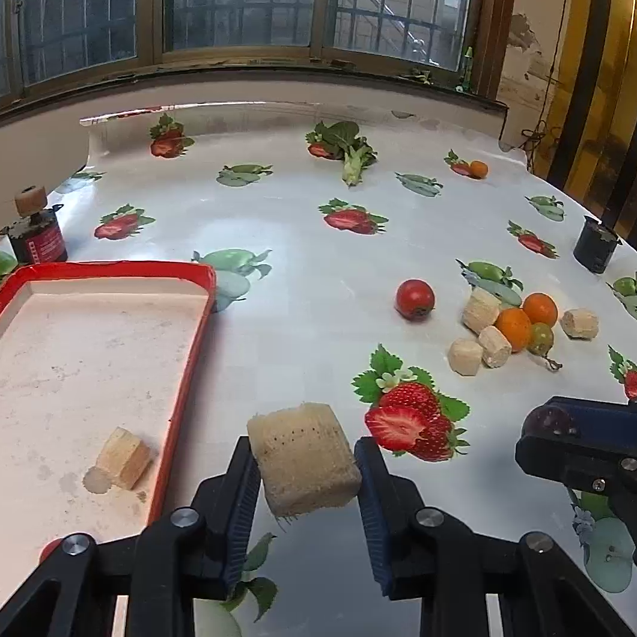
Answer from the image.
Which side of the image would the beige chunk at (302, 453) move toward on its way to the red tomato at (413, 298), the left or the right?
right
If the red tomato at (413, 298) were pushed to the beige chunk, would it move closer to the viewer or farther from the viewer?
closer
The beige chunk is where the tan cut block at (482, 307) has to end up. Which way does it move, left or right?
left
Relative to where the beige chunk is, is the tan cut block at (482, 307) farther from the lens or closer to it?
farther
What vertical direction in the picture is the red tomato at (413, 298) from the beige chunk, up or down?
up
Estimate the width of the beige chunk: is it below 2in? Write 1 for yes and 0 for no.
1
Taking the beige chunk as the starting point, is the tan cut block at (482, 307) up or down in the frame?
up
